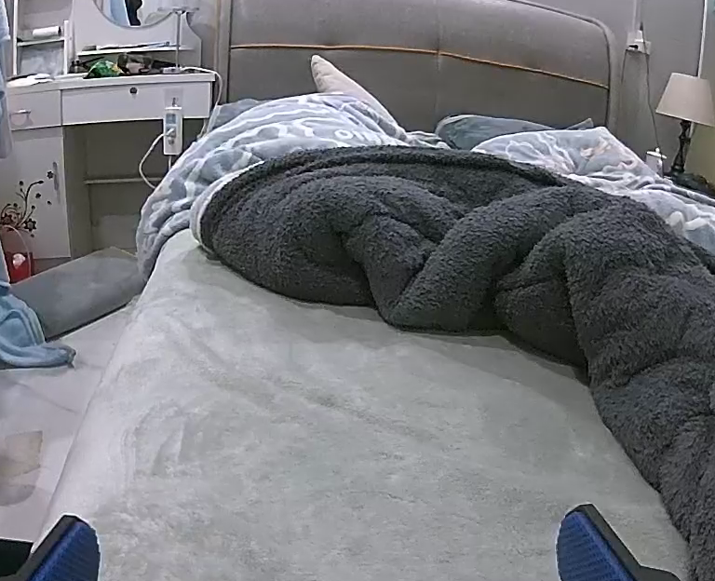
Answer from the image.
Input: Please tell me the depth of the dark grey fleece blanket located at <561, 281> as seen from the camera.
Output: 50 cm
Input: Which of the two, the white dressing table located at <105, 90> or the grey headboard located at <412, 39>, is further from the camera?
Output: the grey headboard
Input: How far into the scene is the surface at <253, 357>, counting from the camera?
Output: 50 cm
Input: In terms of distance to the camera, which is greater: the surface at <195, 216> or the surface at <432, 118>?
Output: the surface at <432, 118>
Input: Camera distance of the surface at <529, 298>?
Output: 52 cm
